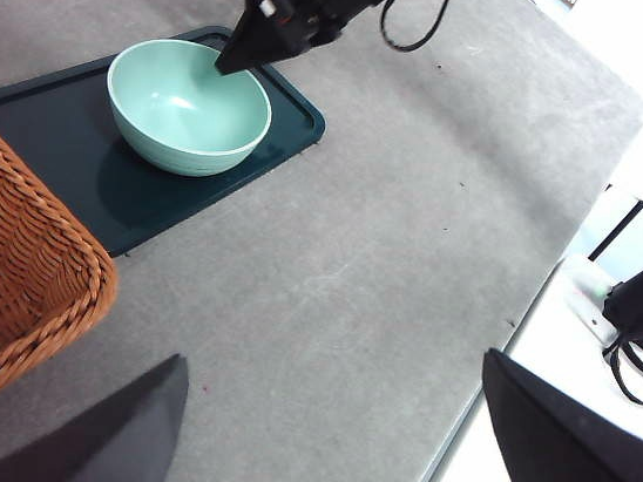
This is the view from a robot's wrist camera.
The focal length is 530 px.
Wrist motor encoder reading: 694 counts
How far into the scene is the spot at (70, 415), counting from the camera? 31.7cm
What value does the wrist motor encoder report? 694 counts
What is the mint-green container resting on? The mint-green bowl is resting on a dark tray.
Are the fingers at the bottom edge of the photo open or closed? Open, spread wide apart
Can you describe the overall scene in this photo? A grey, speckled surface holds several items, including a mint-green bowl on a dark tray and part of an orange-brown woven basket at the left. A black robotic gripper or arm reaches in from the top, and two dark, blurry fingers show at the bottom corners. White surfaces and some black equipment are visible at the right.
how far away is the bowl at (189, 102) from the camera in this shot 47.2cm
